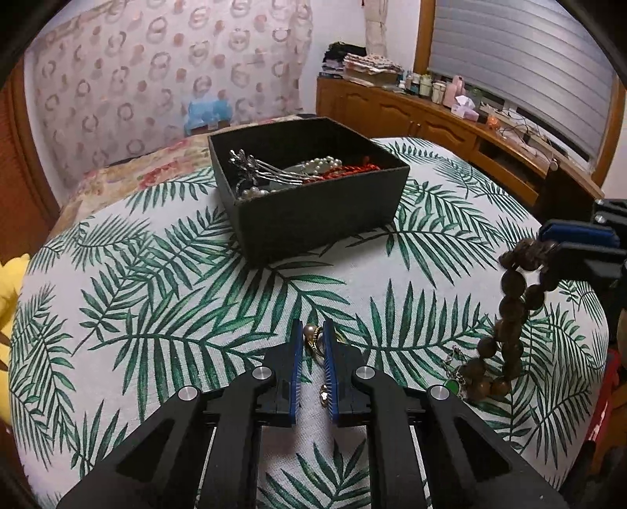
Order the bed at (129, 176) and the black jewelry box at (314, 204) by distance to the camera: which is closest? the black jewelry box
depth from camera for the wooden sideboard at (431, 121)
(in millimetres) 1039 millimetres
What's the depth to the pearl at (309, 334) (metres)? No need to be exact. 0.13 metres
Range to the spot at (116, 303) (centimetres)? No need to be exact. 13 centimetres
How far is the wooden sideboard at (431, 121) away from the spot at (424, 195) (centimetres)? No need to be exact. 120 centimetres
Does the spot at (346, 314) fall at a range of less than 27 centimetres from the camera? yes
